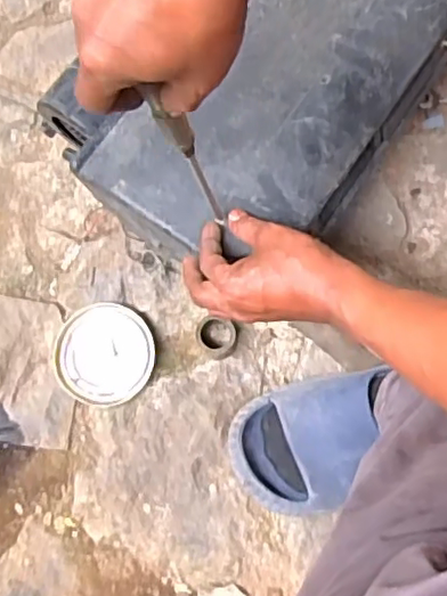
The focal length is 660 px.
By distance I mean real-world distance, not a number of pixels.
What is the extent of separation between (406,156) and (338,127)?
21.3cm

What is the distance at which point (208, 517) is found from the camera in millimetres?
687

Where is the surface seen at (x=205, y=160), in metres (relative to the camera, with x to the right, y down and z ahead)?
(-0.015, -0.125, 0.576)

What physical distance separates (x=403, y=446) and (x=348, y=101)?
0.30 m

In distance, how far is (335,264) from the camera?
1.518 feet

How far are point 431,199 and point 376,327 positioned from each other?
1.199 feet

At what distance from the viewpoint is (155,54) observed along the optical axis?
0.29 m

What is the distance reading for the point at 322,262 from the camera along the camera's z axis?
1.538 ft

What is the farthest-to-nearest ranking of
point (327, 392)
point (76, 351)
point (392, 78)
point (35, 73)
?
point (35, 73) → point (76, 351) → point (327, 392) → point (392, 78)

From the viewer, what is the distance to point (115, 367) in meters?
0.72

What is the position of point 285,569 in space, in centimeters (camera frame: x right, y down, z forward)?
(6.2, 25.8, 69.4)

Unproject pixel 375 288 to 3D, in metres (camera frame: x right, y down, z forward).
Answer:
(0.101, -0.008, 0.438)

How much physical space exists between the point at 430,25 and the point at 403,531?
0.45 metres

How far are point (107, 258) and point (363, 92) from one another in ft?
1.10

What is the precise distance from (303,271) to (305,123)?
16.5cm

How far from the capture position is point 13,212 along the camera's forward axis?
770mm

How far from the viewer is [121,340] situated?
71.9 centimetres

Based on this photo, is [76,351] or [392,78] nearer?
[392,78]

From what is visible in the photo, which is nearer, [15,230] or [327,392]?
[327,392]

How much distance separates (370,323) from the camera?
43.4cm

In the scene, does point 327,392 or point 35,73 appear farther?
point 35,73

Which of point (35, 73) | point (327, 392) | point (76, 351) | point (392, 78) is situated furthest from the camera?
point (35, 73)

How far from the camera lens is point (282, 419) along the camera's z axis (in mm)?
666
